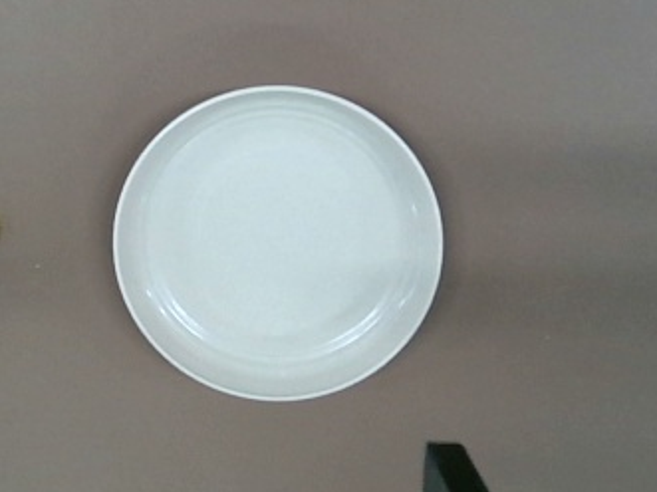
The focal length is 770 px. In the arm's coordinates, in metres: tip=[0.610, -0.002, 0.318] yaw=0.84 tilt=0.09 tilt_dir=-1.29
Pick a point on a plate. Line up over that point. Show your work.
Plate: at (278, 231)
Going straight down, the gripper lands at: (255, 180)
Error right in the picture ≈ 0.015 m
Error up in the picture ≈ -0.033 m
Picture right, in the arm's axes = (cos(yaw), sin(yaw)) = (cos(0.84), sin(0.84)) = (0.667, 0.745)
Picture up, in the arm's axes = (-sin(yaw), cos(yaw)) = (-0.745, 0.667)
Move = error right × picture right + error up × picture up = 0.015 × (0.667, 0.745) + (-0.033) × (-0.745, 0.667) = (0.035, -0.011) m
New position = tip + move = (0.610, -0.002) + (0.035, -0.011) = (0.645, -0.013) m
Length of the move = √(0.035² + (-0.011)²) = 0.037 m
Already lined up (within 0.02 m)? 0.037 ≥ 0.02, so no
